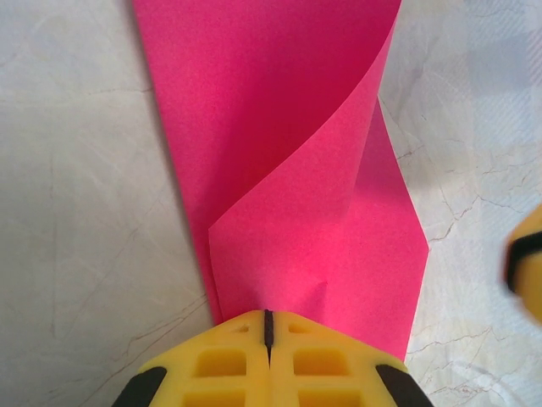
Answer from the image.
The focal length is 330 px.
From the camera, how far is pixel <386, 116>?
0.140 m.
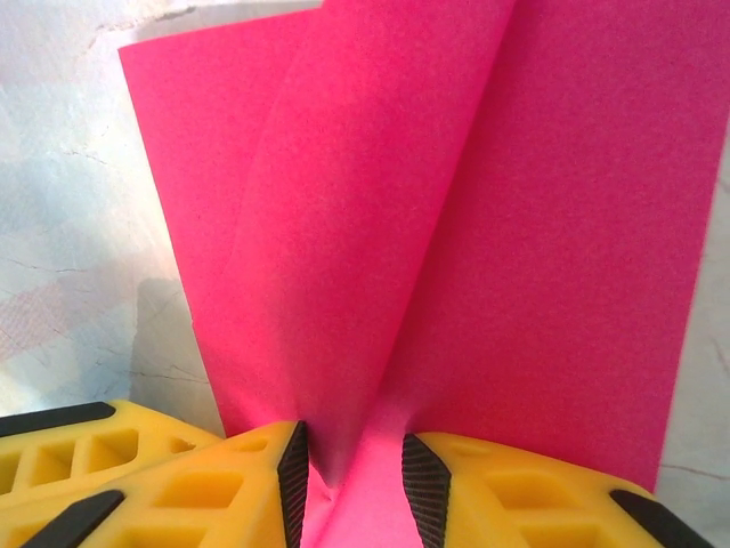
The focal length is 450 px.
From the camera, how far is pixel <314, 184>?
0.070 m.
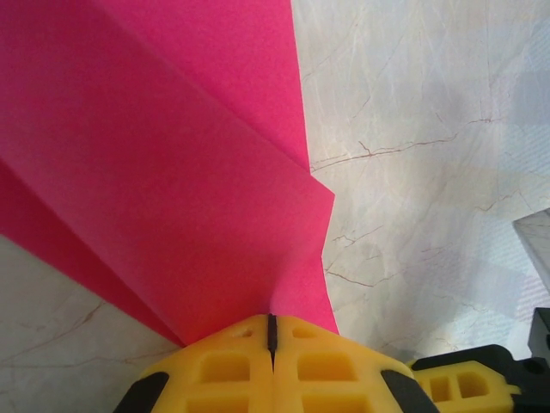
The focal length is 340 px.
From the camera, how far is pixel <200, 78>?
0.065 m.
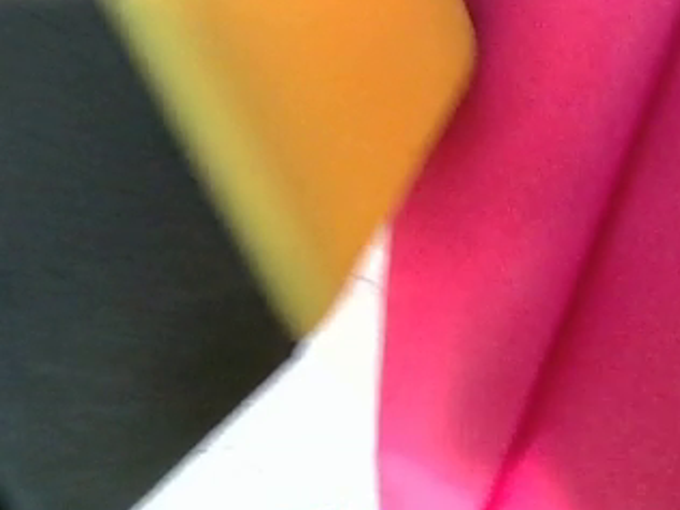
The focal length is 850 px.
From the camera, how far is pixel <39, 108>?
0.061 m.
